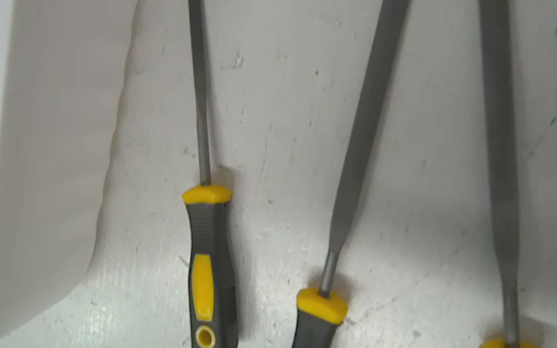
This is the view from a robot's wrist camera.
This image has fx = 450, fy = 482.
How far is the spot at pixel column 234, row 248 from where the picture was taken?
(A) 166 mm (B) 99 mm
(A) 166 mm
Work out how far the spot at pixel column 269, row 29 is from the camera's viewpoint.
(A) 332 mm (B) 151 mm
(B) 151 mm
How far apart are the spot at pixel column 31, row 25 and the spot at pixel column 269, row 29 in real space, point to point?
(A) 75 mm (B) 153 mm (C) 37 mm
(A) 75 mm
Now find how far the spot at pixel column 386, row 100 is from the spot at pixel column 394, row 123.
7 mm.
